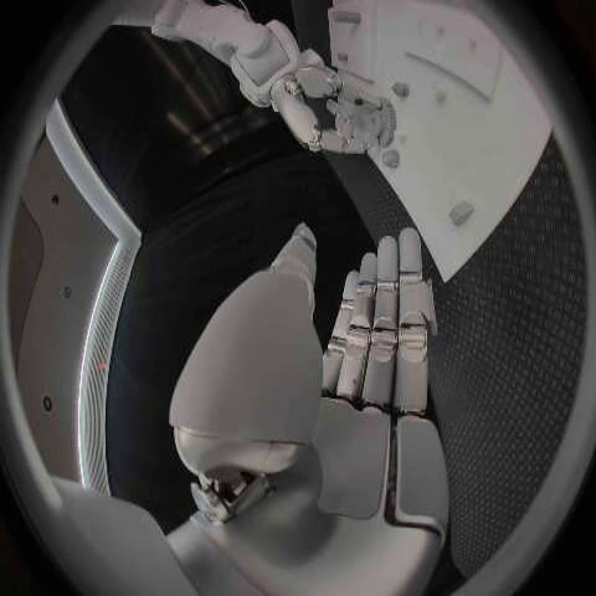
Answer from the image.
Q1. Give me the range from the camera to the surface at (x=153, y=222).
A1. Roughly 1.526 meters

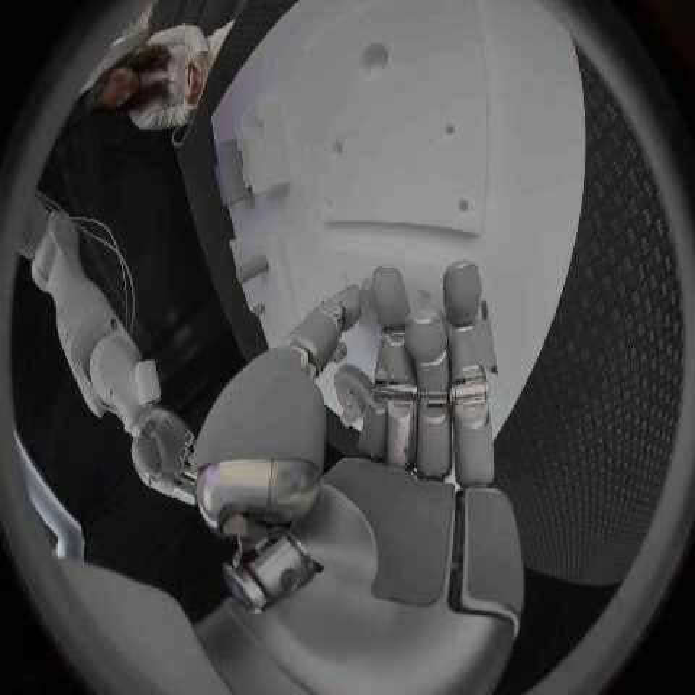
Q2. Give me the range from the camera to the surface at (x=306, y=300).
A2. Roughly 0.215 meters

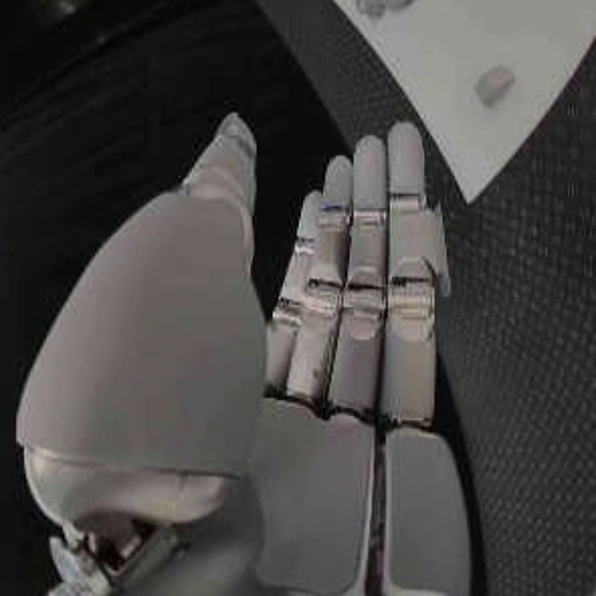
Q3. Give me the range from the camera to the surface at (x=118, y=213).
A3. Roughly 0.749 meters

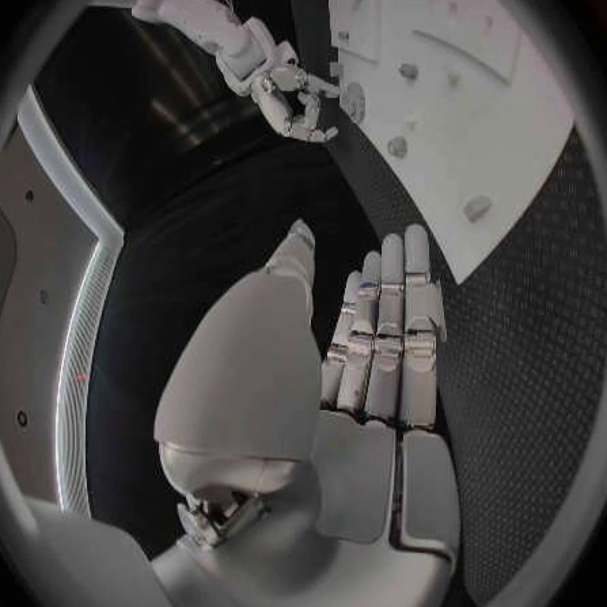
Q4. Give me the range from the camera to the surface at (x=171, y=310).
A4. Roughly 0.878 meters

